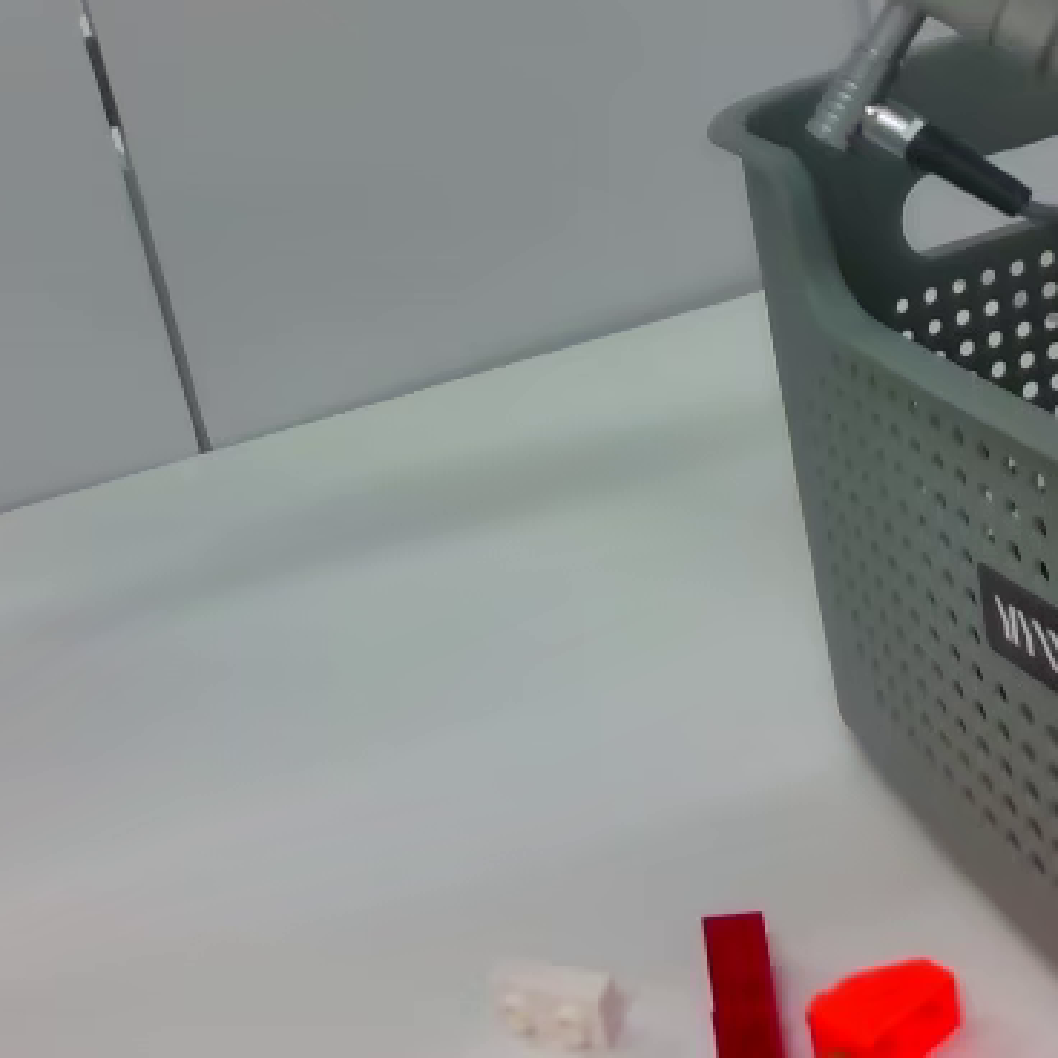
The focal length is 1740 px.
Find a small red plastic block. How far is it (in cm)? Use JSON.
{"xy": [889, 1013], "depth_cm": 42.3}
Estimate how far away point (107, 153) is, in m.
0.856
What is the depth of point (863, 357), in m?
0.414
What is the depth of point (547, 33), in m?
0.877
